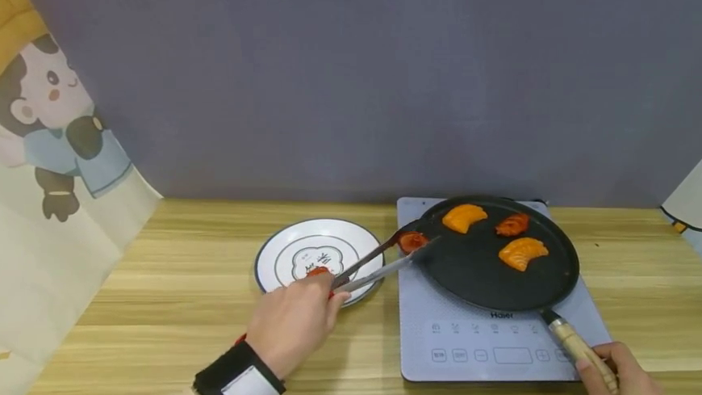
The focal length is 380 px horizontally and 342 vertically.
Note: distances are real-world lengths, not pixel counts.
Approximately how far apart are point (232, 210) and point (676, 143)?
2.680ft

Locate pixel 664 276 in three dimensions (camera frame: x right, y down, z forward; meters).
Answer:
(0.542, 0.152, 0.585)

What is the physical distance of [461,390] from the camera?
0.46 meters

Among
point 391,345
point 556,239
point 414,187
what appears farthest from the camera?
point 414,187

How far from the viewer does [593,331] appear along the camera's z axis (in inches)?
18.02

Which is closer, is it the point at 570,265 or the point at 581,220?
the point at 570,265

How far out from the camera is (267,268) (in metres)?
0.60

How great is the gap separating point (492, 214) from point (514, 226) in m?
0.04

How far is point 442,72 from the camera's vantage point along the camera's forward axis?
0.52 metres

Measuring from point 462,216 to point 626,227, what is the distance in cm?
36.9

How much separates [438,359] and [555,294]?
20.3 centimetres

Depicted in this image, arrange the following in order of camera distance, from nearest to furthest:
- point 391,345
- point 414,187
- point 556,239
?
1. point 391,345
2. point 556,239
3. point 414,187

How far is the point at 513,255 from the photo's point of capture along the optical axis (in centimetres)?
54.1

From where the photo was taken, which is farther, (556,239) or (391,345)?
(556,239)

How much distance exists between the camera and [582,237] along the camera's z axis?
66.1 centimetres

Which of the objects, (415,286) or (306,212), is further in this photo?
(306,212)

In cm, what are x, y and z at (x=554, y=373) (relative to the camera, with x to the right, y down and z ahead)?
(24.5, 23.8, 42.6)

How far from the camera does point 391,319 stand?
53.9cm

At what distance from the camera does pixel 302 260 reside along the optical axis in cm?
62.3

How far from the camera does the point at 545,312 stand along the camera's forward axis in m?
0.46

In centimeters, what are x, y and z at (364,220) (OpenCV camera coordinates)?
(2.6, 4.9, 70.9)

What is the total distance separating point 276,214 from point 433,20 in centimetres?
46.1

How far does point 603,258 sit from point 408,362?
0.43m
